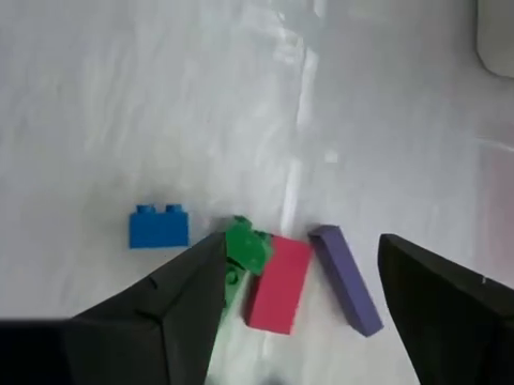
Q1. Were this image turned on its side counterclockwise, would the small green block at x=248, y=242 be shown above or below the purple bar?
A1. below

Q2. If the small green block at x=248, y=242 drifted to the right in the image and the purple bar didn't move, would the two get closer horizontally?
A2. yes

